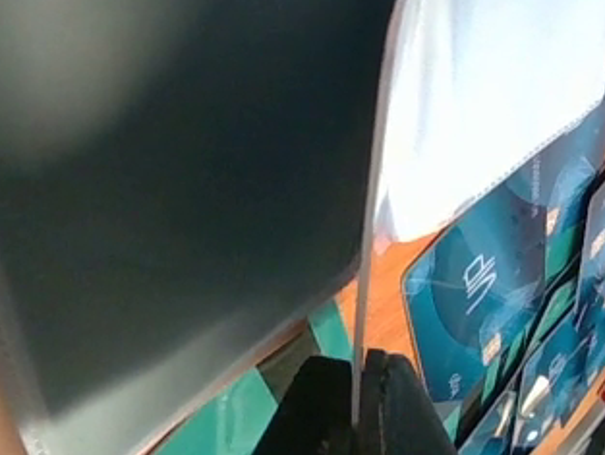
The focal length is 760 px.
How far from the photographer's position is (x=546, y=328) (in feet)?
0.845

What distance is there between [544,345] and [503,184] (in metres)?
0.113

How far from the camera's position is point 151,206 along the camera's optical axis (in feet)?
0.291

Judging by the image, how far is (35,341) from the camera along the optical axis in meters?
0.089

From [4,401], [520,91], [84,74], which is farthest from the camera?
[520,91]

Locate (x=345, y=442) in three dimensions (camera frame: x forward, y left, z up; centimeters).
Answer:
(7.5, -0.4, -2.0)

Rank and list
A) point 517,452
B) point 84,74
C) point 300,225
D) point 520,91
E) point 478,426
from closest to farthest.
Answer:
point 84,74
point 300,225
point 520,91
point 478,426
point 517,452

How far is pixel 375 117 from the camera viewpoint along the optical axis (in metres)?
0.108

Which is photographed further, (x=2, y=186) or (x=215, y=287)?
(x=215, y=287)

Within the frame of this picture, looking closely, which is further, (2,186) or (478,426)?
(478,426)

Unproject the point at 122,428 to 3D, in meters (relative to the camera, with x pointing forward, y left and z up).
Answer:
(0.111, 0.025, -0.027)

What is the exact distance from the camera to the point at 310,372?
88 mm

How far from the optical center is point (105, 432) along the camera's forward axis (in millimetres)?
108

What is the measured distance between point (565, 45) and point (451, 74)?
39 mm

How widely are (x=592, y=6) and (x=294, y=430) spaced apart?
0.365ft

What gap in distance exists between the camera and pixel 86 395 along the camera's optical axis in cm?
10.1

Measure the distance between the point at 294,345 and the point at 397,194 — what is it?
3.2cm

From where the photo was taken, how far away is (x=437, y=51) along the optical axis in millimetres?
114

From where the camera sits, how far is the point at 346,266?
0.132 metres

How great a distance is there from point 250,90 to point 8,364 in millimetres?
41

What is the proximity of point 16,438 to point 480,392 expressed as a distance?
0.172 meters

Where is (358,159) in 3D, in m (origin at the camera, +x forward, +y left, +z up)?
(0.114, -0.009, 0.010)

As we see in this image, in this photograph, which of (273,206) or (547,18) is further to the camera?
(547,18)
